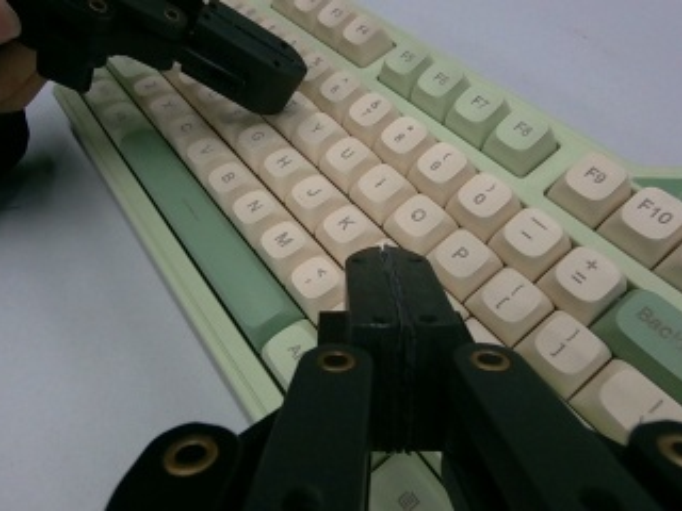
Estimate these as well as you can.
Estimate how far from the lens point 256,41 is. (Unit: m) 0.162 m
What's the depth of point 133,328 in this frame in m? 0.177 m
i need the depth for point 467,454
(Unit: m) 0.065 m
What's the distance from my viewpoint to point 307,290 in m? 0.142 m
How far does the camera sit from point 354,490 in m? 0.047 m
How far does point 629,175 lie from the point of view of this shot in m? 0.147 m
